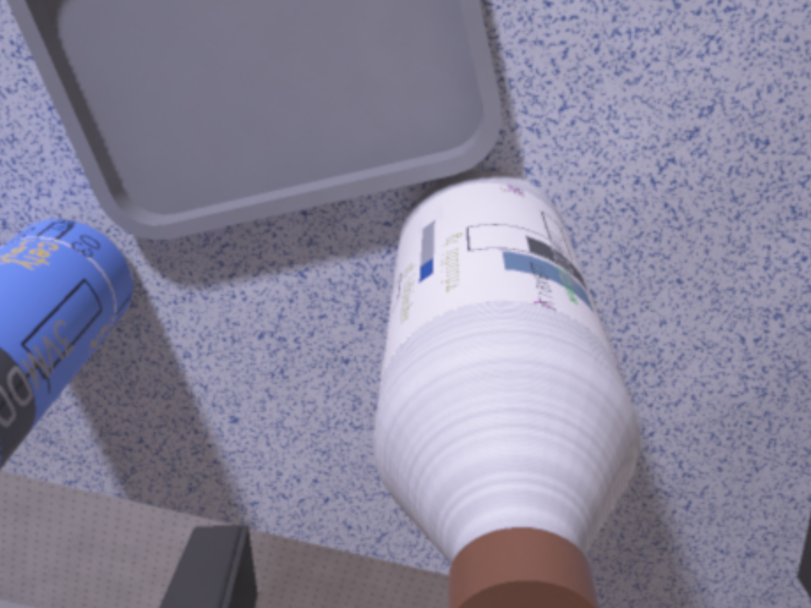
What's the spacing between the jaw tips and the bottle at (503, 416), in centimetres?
5.6 cm.
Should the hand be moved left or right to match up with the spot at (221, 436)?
Left.
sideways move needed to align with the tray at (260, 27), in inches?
Left: 2.7 in.
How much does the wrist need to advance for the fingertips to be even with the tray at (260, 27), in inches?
7.6 in.
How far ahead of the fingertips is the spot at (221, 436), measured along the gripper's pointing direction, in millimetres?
207 mm.
